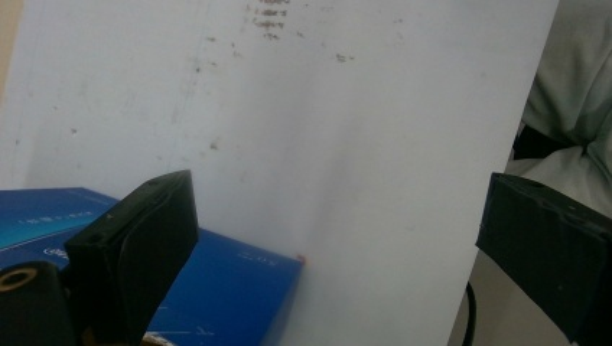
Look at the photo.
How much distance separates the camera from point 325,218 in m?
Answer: Approx. 0.286 metres
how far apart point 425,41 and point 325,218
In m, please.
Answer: Approx. 0.179 metres
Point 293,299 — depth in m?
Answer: Approx. 0.289 metres
